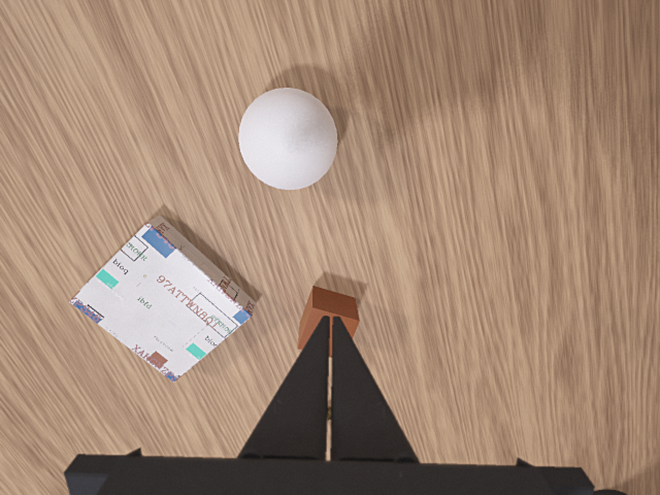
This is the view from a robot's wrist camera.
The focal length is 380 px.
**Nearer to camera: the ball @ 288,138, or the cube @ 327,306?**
The ball.

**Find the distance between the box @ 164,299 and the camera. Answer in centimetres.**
30.6cm.

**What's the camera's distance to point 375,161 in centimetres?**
29.8cm.

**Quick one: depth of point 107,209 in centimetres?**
30.4cm.

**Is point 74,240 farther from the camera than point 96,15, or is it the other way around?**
Point 74,240.

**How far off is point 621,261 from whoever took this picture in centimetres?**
33.3cm.

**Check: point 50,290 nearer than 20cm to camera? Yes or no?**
No.

